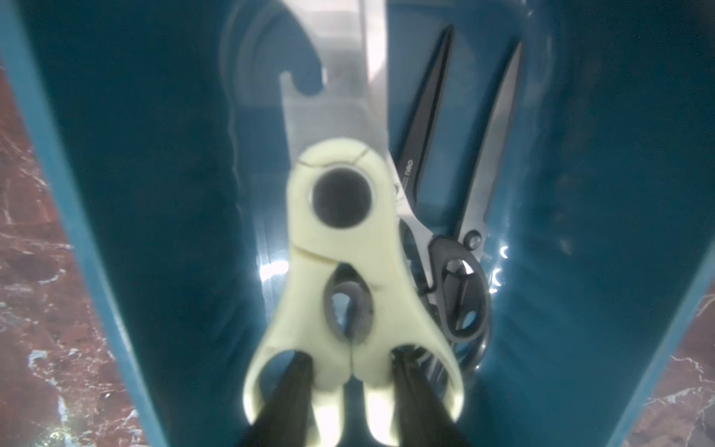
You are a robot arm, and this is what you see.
lateral correction for the scissors @ x=458, y=287 = right
